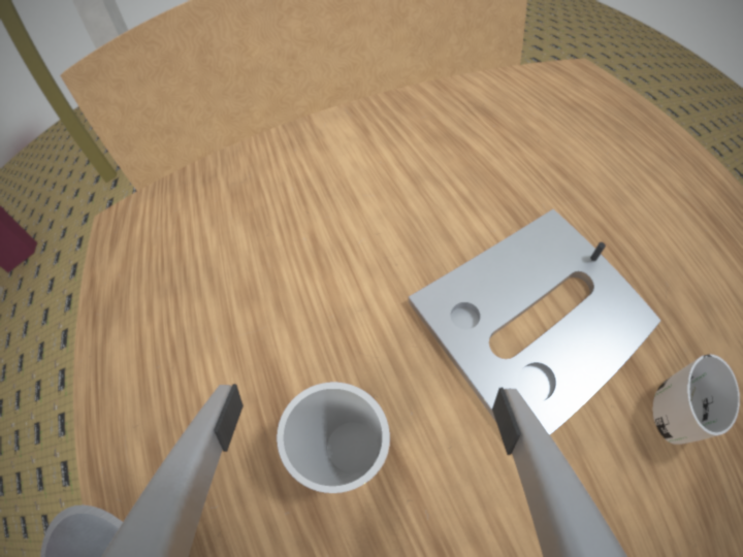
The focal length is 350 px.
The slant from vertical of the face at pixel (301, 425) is 6°.
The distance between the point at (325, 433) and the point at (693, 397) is 0.259 meters.
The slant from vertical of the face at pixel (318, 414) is 7°.
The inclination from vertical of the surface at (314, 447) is 9°.
